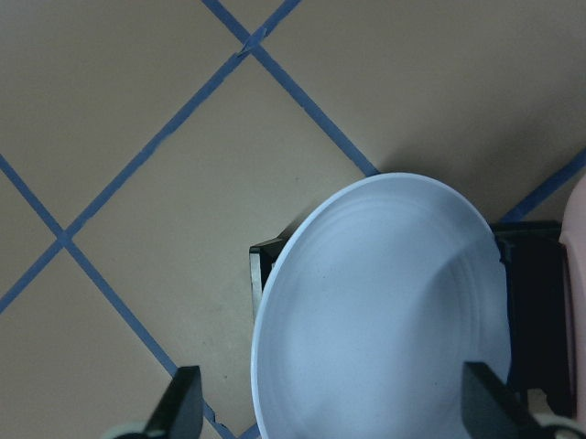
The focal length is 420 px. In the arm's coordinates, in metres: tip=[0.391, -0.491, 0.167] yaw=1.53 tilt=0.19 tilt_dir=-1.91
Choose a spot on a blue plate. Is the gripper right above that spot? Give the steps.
Blue plate: at (385, 312)
Going straight down, the gripper lands at: (347, 300)
Error right in the image ≈ 0.023 m
Error up in the image ≈ -0.010 m
Image right, in the arm's axes = (cos(yaw), sin(yaw)) = (cos(1.53), sin(1.53)) = (0.041, 0.999)
Image up, in the arm's axes = (-sin(yaw), cos(yaw)) = (-0.999, 0.041)
Move = error right × image right + error up × image up = 0.023 × (0.041, 0.999) + (-0.010) × (-0.999, 0.041) = (0.011, 0.023) m
New position = tip + move = (0.391, -0.491) + (0.011, 0.023) = (0.402, -0.468) m
Length of the move = √(0.011² + 0.023²) = 0.025 m
Lined up (within 0.02 m)? 0.025 ≥ 0.02, so no
